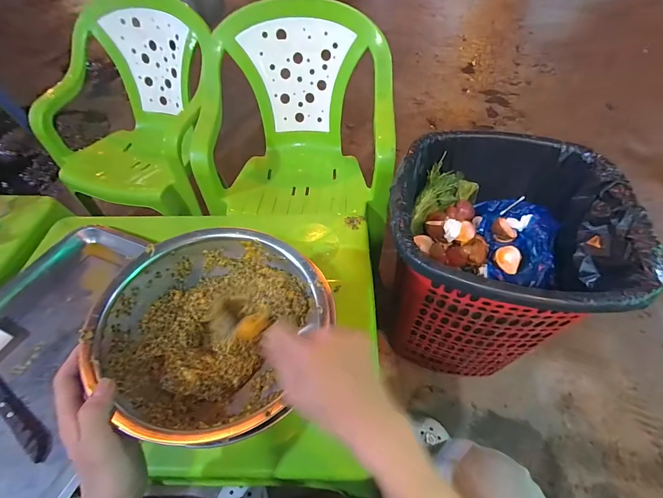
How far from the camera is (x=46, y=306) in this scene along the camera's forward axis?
20.58 inches

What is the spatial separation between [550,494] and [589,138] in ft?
5.227

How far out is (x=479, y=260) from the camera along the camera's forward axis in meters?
0.703

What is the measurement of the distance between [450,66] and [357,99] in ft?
2.636

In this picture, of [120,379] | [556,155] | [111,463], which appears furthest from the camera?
[556,155]

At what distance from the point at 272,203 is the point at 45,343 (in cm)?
56.4

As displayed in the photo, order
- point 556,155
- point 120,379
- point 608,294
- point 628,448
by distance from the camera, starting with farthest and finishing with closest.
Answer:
1. point 628,448
2. point 556,155
3. point 608,294
4. point 120,379

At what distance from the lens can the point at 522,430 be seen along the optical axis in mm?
786

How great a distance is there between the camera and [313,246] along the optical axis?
1.921 ft

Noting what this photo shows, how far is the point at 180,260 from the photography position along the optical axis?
0.407m

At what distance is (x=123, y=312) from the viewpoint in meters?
0.358

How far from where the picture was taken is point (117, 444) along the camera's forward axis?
0.911ft

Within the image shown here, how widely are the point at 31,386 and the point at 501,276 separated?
0.814 m

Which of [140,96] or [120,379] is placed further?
[140,96]

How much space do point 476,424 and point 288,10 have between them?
1.159 metres

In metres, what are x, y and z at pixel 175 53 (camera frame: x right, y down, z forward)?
(-0.457, -0.572, 0.948)

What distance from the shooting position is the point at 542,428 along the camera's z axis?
829mm

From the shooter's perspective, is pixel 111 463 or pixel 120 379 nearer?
pixel 111 463

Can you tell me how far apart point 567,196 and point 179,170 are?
3.147ft

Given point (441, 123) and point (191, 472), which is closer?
point (191, 472)

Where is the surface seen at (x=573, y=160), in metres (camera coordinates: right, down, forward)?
(0.514, -0.189, 0.686)

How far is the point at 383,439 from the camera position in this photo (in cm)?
26.4

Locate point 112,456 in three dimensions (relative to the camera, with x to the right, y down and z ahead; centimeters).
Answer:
(-18.6, 17.6, 27.5)
